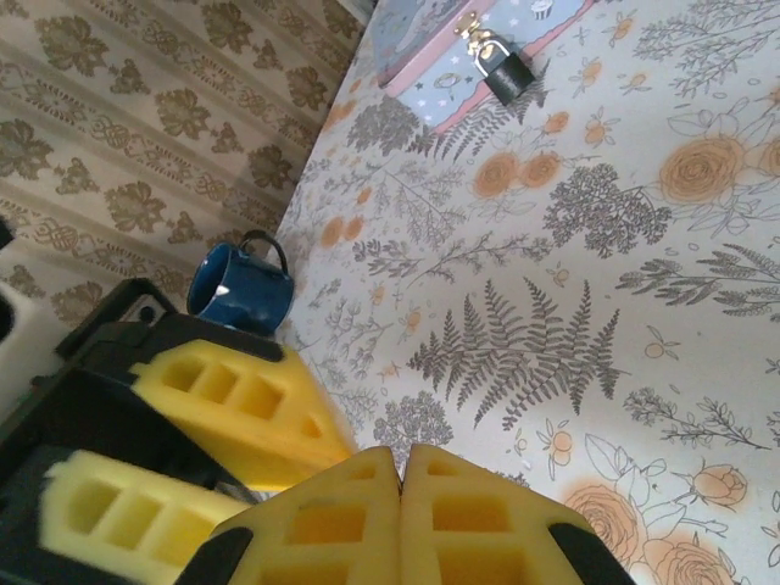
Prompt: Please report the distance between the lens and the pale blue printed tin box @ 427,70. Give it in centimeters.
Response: 39.7

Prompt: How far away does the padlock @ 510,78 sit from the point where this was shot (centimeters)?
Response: 37.7

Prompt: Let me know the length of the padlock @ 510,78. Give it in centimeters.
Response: 5.2

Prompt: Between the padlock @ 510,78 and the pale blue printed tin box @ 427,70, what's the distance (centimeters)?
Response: 6.9

